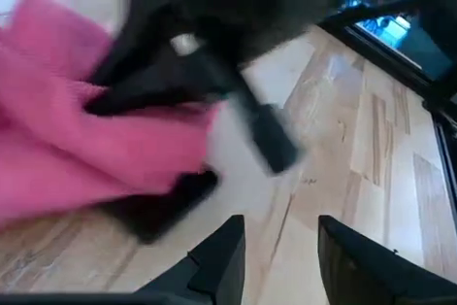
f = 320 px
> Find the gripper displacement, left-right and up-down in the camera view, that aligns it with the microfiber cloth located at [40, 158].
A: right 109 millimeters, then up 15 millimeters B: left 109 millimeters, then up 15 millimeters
B
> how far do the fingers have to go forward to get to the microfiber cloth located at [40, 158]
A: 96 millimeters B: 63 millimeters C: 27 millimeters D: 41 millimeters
D
